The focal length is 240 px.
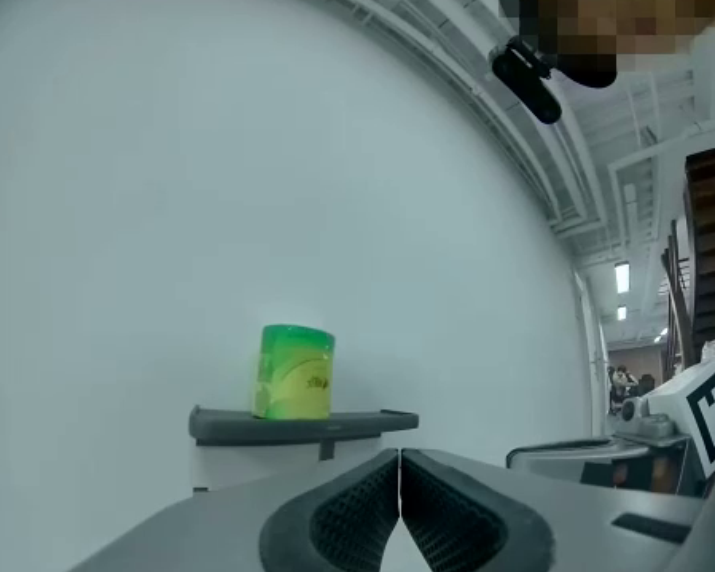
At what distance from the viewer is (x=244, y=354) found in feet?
0.987

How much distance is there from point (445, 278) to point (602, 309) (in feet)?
17.569

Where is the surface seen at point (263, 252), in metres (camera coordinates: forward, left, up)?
(0.360, 0.140, 0.052)

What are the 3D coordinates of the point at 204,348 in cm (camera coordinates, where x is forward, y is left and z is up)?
(27.7, 19.4, -7.0)

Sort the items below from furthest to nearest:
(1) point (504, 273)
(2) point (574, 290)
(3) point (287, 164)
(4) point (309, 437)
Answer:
1. (2) point (574, 290)
2. (1) point (504, 273)
3. (3) point (287, 164)
4. (4) point (309, 437)

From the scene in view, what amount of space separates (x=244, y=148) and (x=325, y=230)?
202mm

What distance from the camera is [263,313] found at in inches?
13.09

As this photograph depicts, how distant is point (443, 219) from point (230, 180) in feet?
1.783

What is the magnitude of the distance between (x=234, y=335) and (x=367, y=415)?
208 mm

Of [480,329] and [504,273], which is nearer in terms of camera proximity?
[480,329]

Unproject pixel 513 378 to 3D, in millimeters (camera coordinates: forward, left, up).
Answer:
(681, -540, -310)

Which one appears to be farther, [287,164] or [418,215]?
[418,215]

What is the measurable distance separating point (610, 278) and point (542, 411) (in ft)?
10.668

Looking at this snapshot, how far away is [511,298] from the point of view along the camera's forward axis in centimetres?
82.5

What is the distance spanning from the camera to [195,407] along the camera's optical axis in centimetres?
24.3

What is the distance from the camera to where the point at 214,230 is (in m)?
0.329

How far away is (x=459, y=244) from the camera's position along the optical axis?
0.687 meters

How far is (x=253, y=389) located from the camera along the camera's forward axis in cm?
29.1

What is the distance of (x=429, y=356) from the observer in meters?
0.481

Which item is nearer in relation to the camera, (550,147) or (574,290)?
(550,147)

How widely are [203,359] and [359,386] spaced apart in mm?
234

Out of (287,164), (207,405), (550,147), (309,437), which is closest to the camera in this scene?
(309,437)

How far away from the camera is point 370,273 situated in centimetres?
46.0
